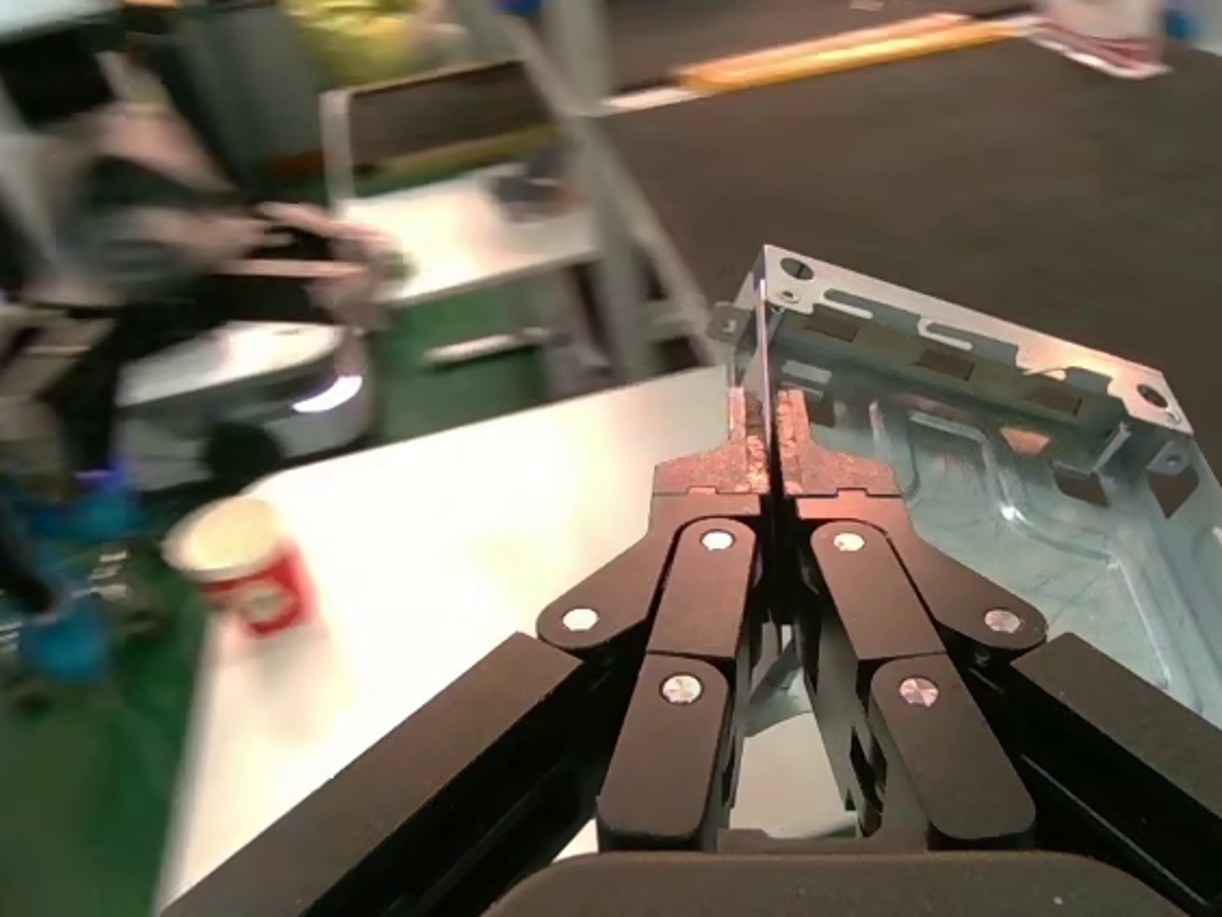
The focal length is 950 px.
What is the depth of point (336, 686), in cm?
75.9
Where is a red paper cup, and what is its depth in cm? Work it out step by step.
Position in the image: (228, 547)
Opposite edges: (198, 512), (305, 619)
Size in the image = √((305 − 198)² + (619 − 512)²) = 151 px
True size ≈ 12.5 cm
Distance = focal length × true size / size in the image = 950 × 12.5 / 151 = 78.6 cm
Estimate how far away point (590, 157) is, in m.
1.16
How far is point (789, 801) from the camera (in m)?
0.63
